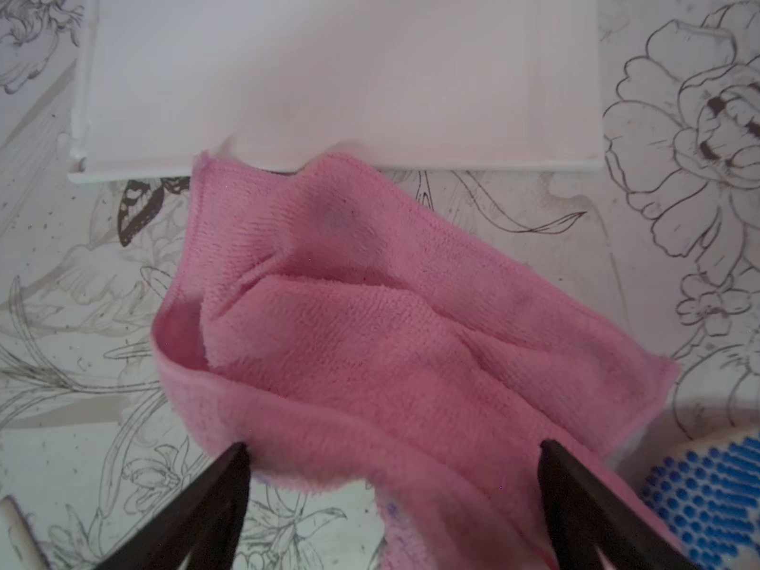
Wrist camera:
**In the picture from the camera on the wrist, what's the up/down difference between the white board at [414, 84] and the gripper's direction line?
a. 97 mm down b. 97 mm up**
b

**Would the jaws have to travel up or down in the wrist-cam image to be aimed directly at the pink cloth at [360, 345]?
a. up b. down**
a

**How much more forward travel do the fingers need to be level with the pink cloth at [360, 345]?
a. 31 mm b. 51 mm**
a

**How far is the white board at [414, 84] laterally from where the fingertips are? [millimeters]**
9 mm right

**How far past the fingertips, in the pointing direction, is the white board at [414, 84]?
a. 108 mm b. 180 mm**
a

**Which direction and how far sideways to align the fingertips with the pink cloth at [360, 345]? [millimeters]**
12 mm left

